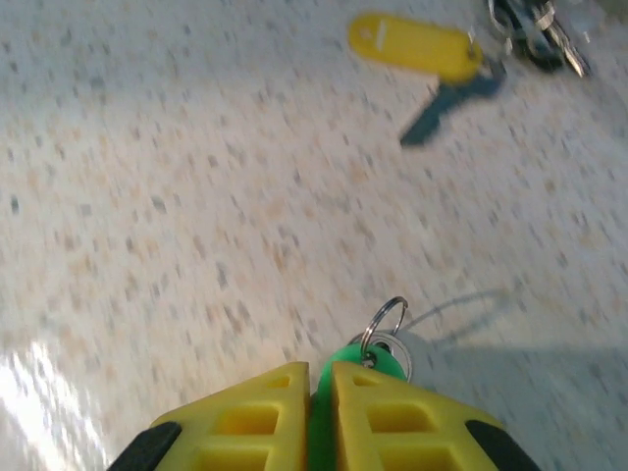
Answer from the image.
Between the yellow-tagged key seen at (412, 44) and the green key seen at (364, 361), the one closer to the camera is the green key.
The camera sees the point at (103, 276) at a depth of 10.0 centimetres.
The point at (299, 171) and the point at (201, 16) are 6.9 centimetres apart.
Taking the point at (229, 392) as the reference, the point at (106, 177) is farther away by 3.4 centimetres.
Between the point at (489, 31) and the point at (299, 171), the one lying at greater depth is the point at (489, 31).
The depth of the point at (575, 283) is 11.4 centimetres.
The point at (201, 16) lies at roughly 13.3 centimetres from the camera.
